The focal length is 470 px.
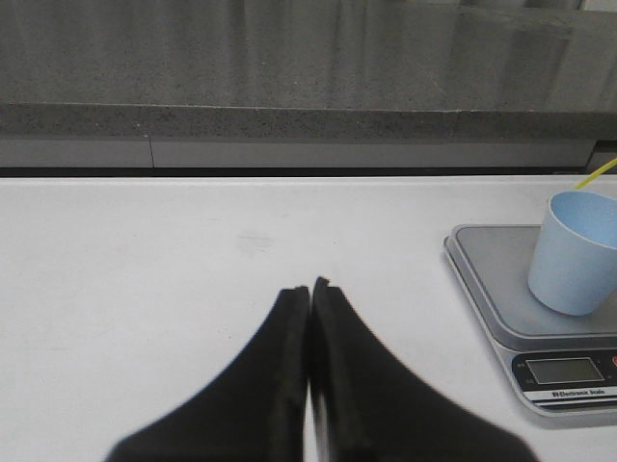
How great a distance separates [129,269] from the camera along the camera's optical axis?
43.8cm

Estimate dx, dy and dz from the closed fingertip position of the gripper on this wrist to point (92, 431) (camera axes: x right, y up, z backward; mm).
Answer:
(-141, -111, -198)

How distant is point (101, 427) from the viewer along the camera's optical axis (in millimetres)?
316

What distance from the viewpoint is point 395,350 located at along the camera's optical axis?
0.389m

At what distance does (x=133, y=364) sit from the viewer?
35.8cm

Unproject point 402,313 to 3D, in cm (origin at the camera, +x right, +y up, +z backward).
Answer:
(8.3, -9.0, -42.4)

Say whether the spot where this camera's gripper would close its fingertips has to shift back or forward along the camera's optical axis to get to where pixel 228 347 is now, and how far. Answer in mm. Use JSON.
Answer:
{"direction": "forward", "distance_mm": 261}

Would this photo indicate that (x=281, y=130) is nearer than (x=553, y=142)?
Yes

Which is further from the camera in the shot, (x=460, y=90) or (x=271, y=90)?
(x=460, y=90)

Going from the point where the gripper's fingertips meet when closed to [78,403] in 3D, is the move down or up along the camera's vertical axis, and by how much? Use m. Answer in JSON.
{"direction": "down", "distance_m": 0.098}

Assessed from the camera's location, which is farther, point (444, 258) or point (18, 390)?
point (444, 258)

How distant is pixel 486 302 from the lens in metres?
0.402

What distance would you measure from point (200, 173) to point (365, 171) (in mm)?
207

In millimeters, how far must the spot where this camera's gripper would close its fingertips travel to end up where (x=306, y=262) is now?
351

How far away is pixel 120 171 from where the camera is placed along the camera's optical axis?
558 millimetres

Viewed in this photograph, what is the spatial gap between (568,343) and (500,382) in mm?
63

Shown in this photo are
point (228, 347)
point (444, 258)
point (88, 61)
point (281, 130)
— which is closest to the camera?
point (228, 347)

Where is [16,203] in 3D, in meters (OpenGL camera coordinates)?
(-0.305, 0.009, -0.501)

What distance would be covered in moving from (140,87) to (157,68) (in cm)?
6.1

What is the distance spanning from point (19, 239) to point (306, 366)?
1.499 feet

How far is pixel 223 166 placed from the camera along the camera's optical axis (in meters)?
0.573

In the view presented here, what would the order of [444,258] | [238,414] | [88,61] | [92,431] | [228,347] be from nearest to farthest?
[238,414], [92,431], [228,347], [444,258], [88,61]

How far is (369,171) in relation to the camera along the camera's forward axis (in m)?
0.608

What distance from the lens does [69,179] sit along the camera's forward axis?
0.545 metres

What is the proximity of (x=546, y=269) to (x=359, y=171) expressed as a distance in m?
0.274

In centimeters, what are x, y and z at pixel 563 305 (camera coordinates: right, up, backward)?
(20.5, -7.6, -38.7)
